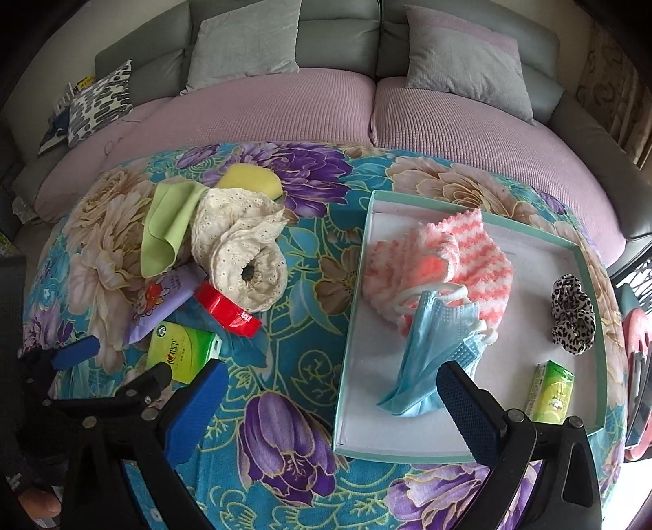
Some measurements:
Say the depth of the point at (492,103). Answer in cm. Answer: It's roughly 44.5cm from the lens.
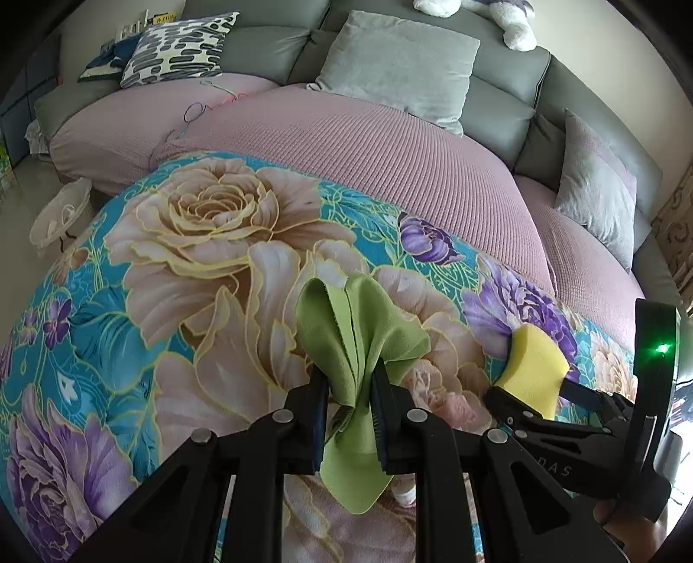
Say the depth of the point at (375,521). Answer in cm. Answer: It's roughly 13.1cm from the lens.
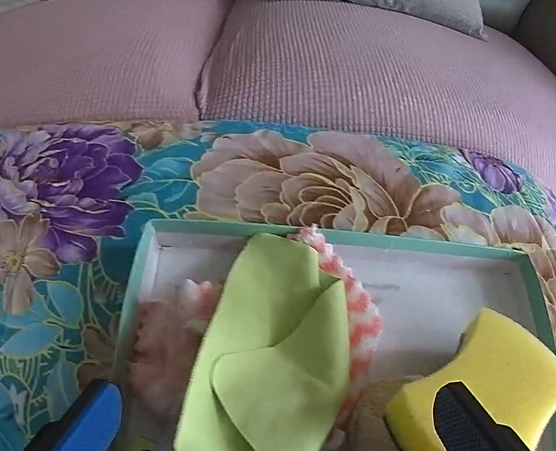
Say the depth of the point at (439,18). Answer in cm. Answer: It's roughly 58.7cm from the lens.
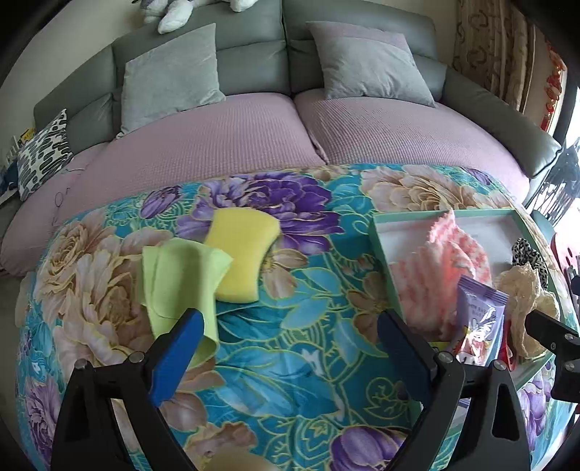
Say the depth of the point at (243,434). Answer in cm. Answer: It's roughly 13.6cm from the lens.
